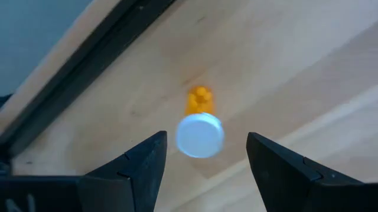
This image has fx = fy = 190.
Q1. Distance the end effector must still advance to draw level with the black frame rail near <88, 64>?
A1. 0.058 m

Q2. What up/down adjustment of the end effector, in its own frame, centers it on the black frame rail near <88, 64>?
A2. Up 0.035 m

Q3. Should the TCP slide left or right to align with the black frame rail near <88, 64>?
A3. Left

